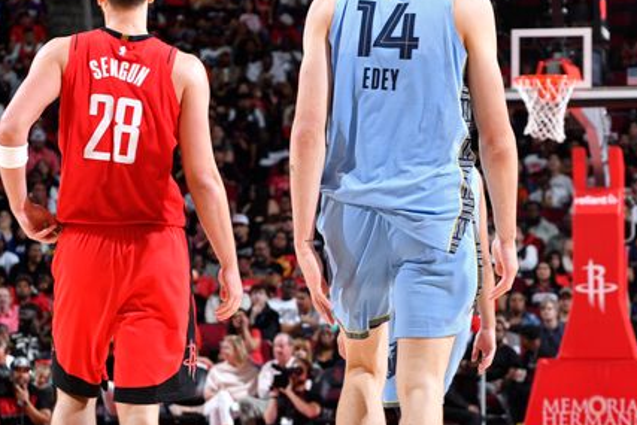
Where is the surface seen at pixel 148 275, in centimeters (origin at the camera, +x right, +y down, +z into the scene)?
(-55, 20, 542)

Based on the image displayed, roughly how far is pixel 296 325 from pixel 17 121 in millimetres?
10827

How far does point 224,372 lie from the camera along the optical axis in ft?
51.1

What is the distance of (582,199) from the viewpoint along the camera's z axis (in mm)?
13634

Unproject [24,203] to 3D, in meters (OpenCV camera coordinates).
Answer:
(-0.95, -0.03, 5.43)

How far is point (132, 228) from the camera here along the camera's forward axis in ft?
17.9

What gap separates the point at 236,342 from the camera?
51.2ft

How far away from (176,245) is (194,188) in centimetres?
20

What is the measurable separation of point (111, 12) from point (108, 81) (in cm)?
26

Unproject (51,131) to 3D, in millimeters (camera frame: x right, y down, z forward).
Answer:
(-3641, -1098, 22935)

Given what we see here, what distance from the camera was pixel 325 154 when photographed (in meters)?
5.22

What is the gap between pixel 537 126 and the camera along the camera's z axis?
13541mm

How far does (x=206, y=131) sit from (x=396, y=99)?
0.81 m

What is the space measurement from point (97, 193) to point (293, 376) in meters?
9.60

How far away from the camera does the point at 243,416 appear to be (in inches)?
599

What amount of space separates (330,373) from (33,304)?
12.0 ft

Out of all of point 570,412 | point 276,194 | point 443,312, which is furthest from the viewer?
point 276,194

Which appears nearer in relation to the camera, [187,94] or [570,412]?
[187,94]

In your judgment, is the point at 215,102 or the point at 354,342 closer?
the point at 354,342

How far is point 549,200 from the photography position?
18.6 m

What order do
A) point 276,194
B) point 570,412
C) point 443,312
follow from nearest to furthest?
1. point 443,312
2. point 570,412
3. point 276,194

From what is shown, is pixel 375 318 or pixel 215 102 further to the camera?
pixel 215 102

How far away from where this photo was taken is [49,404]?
50.6 feet
